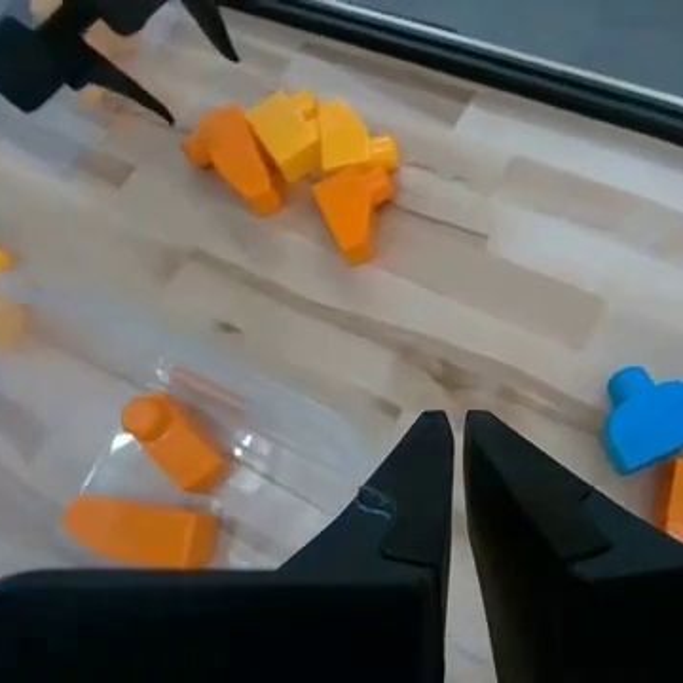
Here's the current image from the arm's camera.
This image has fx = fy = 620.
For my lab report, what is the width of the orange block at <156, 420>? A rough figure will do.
4 centimetres
